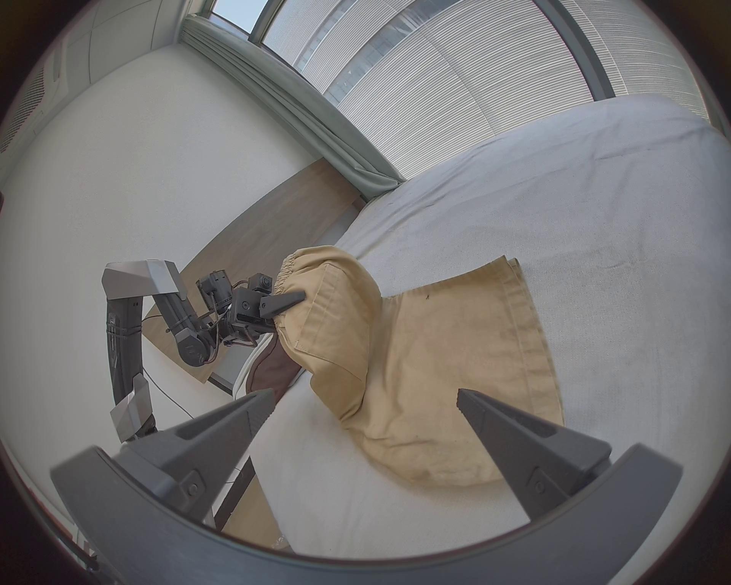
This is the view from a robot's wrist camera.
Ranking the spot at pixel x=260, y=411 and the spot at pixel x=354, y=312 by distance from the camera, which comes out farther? spot at pixel x=354, y=312
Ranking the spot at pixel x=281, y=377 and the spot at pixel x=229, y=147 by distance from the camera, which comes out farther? spot at pixel x=229, y=147
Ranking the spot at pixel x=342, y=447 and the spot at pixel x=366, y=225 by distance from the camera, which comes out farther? spot at pixel x=366, y=225
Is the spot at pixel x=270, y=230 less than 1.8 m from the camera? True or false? True
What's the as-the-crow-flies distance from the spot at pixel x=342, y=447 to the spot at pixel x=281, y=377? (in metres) 0.273
